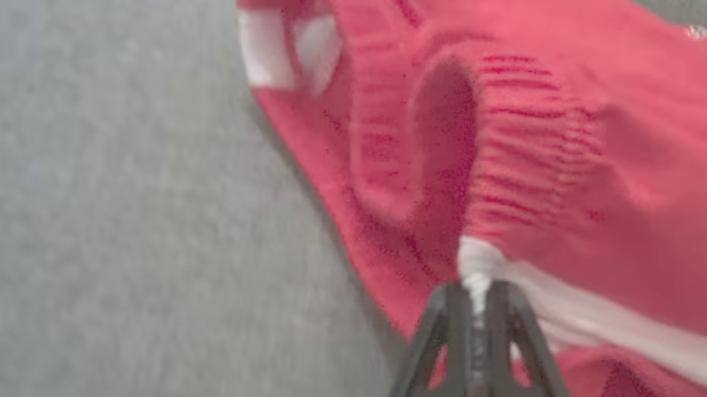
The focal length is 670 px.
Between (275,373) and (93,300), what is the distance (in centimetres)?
3.6

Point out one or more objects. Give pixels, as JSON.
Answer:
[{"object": "elastic waistband", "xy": [508, 146]}]

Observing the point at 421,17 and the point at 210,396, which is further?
the point at 421,17

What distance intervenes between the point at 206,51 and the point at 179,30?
0.011m

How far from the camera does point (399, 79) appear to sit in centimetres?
14.4

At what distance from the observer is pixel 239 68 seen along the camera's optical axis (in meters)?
0.189

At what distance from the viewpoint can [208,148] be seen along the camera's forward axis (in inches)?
6.56

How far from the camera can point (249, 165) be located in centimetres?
16.5

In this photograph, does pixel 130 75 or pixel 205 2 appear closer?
pixel 130 75

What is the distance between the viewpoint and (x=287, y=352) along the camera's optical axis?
0.135 meters

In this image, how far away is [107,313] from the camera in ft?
0.436

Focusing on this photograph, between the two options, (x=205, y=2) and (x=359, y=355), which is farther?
(x=205, y=2)

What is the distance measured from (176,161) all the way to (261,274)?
0.035 meters

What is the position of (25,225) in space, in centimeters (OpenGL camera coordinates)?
(-6.3, -0.6, -14.2)

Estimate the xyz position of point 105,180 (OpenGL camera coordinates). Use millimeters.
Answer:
(-52, 3, -153)

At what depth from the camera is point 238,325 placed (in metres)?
0.137

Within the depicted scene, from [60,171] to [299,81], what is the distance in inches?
2.23

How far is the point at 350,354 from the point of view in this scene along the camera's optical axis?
0.138 m
